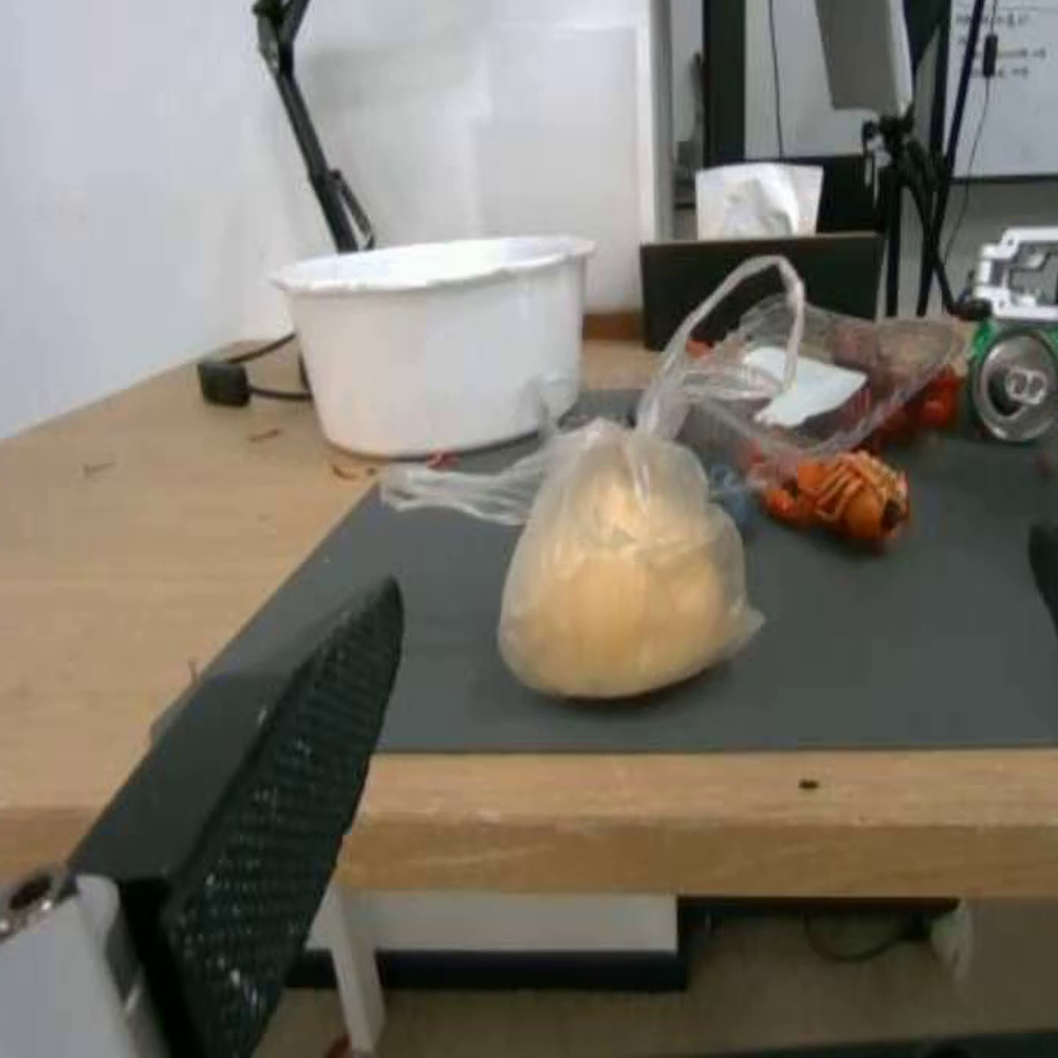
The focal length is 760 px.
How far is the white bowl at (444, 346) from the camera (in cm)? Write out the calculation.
Actual size ≈ 18.2 cm
Opposite edges: (305, 364), (579, 329)
Size in pixels = sqrt((579 - 305)^2 + (364 - 329)^2) = 276 px
Distance = focal length * actual size / size in pixels = 760 * 18.2 / 276 = 50.1 cm
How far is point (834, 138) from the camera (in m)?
2.51
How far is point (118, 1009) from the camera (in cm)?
6.1
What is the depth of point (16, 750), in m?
0.27
